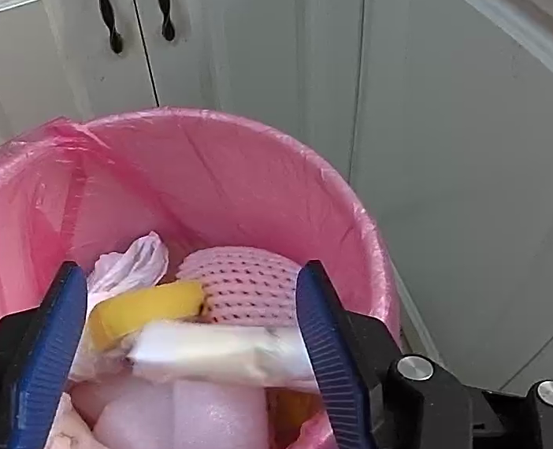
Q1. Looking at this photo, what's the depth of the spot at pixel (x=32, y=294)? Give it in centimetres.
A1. 30.2 cm

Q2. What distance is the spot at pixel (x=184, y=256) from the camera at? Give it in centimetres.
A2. 35.7 cm

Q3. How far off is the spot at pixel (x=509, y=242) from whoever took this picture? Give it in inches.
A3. 18.2 in

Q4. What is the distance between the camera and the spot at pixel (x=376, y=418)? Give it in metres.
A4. 0.079 m

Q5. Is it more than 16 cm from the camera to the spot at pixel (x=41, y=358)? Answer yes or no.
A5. no

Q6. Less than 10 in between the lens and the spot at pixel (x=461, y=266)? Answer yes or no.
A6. no

